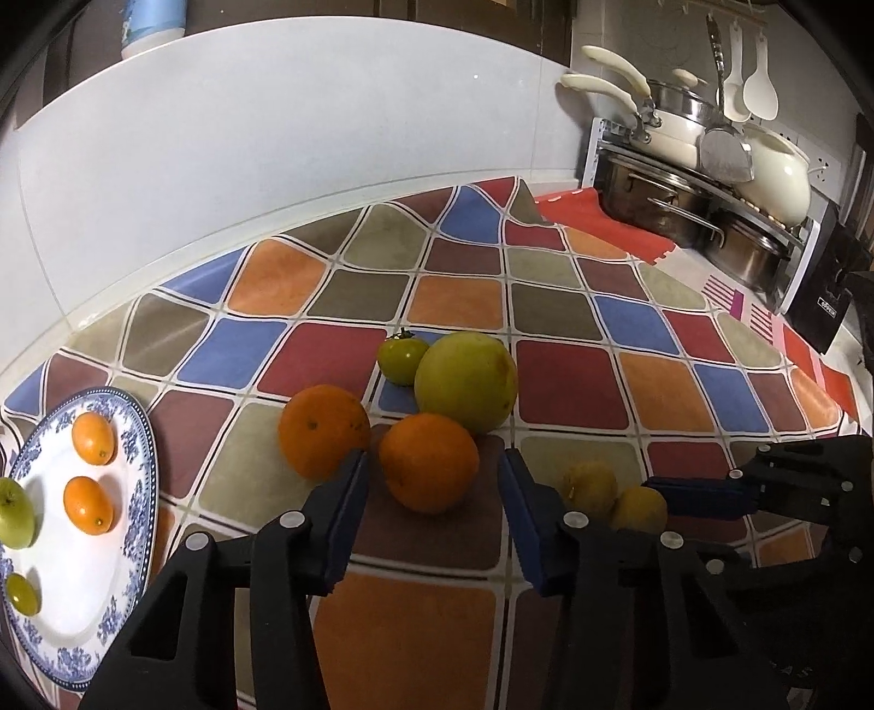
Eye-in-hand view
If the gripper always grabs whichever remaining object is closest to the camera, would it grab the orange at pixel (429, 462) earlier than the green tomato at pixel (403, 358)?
Yes.
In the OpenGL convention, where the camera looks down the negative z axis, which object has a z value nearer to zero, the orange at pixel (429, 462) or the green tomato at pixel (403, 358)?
The orange.
